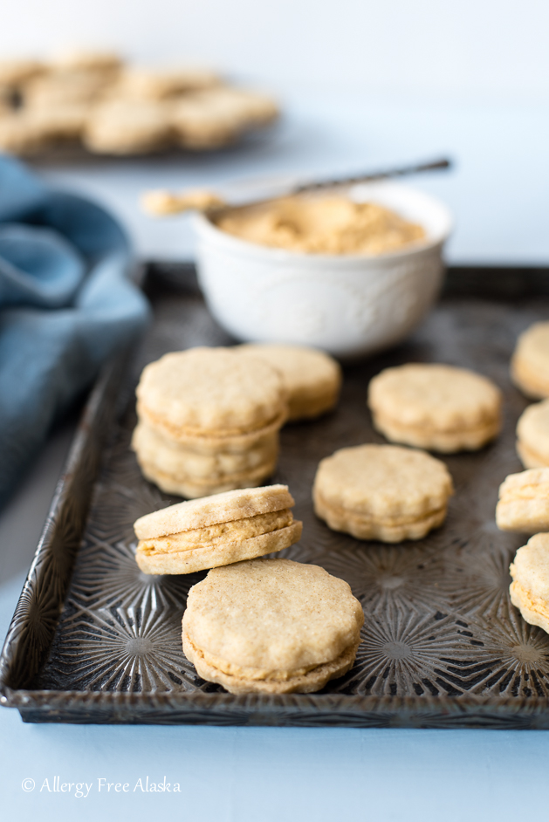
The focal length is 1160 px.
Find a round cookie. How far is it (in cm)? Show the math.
Pixel: (271, 627)
Edge pixels: (182, 627), (360, 626)
Span in the image = sqrt((360 - 182)^2 + (627 - 626)^2) = 178 px
Physical span ≈ 5.2 cm
Distance = focal length * physical span / span in the image = 1160 * 5.2 / 178 = 33.9 cm
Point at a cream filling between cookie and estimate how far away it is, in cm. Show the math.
Pixel: (264, 673)
Edge pixels: (192, 650), (354, 652)
Span in the image = sqrt((354 - 192)^2 + (652 - 650)^2) = 162 px
Physical span ≈ 4.6 cm
Distance = focal length * physical span / span in the image = 1160 * 4.6 / 162 = 32.9 cm
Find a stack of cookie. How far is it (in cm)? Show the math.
Pixel: (209, 421)
Edge pixels: (139, 463), (280, 378)
Span in the image = sqrt((280 - 139)^2 + (463 - 378)^2) = 165 px
Physical span ≈ 5.8 cm
Distance = focal length * physical span / span in the image = 1160 * 5.8 / 165 = 40.8 cm
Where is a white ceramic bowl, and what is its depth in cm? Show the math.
Pixel: (326, 284)
Edge pixels: (206, 297), (442, 268)
Span in the image = sqrt((442 - 206)^2 + (297 - 268)^2) = 238 px
Physical span ≈ 10.2 cm
Distance = focal length * physical span / span in the image = 1160 * 10.2 / 238 = 49.7 cm
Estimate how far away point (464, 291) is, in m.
0.59
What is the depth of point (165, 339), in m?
0.54
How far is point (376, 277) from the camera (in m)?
0.49
